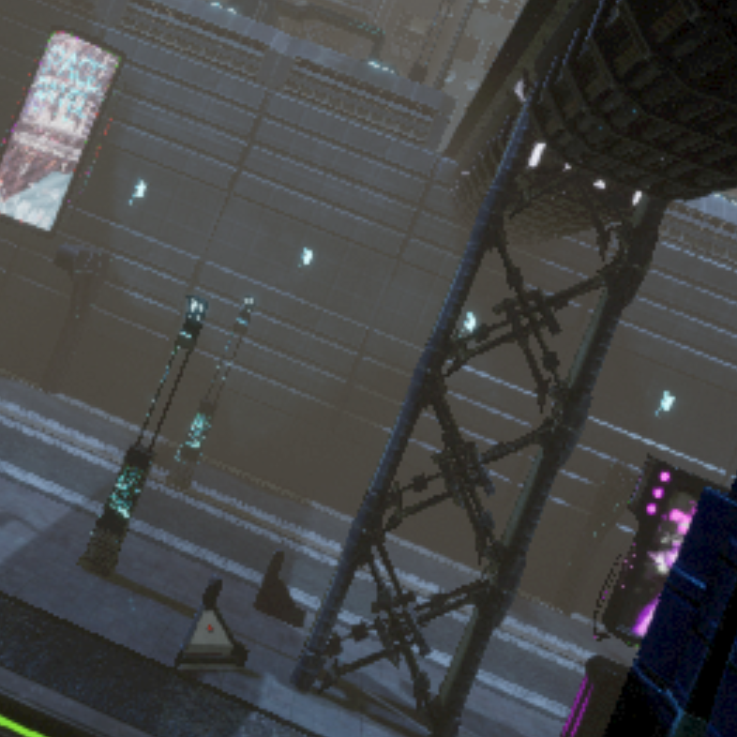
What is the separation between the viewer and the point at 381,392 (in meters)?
29.7

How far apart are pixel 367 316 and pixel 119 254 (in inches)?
335

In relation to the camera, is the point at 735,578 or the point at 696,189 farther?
the point at 696,189

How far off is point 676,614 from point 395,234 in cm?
2636

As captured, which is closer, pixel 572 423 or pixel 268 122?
pixel 572 423

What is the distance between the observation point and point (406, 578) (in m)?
26.0

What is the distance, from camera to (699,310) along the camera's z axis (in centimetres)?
2933

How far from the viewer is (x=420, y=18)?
4238cm

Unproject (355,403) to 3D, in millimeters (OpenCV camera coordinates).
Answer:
(-518, 1011, 29509)

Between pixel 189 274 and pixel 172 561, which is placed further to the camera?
pixel 189 274

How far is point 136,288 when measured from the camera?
95.6 feet

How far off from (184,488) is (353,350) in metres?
7.64

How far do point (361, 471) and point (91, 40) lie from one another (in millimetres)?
16421

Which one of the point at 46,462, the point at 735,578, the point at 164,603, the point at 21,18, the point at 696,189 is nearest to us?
the point at 735,578

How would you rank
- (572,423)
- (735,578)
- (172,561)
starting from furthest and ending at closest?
(172,561) > (572,423) > (735,578)

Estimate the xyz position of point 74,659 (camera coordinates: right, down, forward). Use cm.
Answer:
(-485, 468, 1494)

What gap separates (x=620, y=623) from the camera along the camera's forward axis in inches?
682

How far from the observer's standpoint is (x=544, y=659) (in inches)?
952

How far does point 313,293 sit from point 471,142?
23.7ft

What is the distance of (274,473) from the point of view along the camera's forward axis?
98.1ft

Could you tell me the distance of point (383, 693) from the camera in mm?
17910

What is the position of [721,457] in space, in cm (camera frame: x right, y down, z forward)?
(1098, 260, 2994)

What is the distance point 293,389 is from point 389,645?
1413 centimetres
